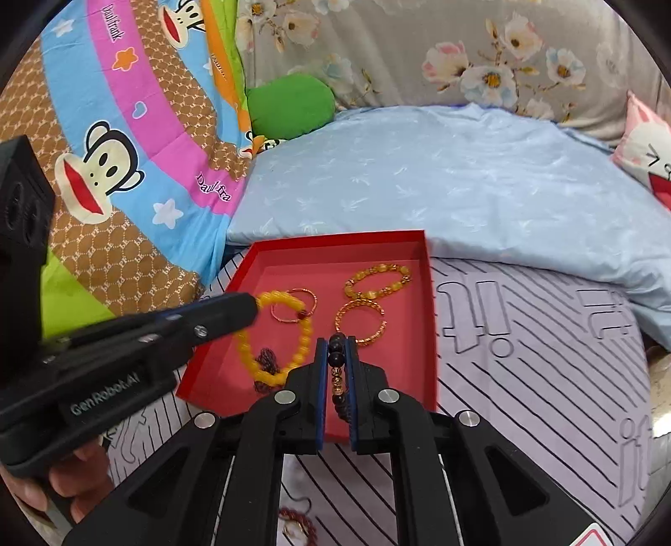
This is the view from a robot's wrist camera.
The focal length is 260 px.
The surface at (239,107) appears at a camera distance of 27.0 in.
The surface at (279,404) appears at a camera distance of 2.9 in.
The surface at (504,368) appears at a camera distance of 8.1 in.
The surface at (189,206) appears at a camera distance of 17.5 in.
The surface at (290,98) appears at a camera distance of 29.8 in.
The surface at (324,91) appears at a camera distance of 31.8 in.
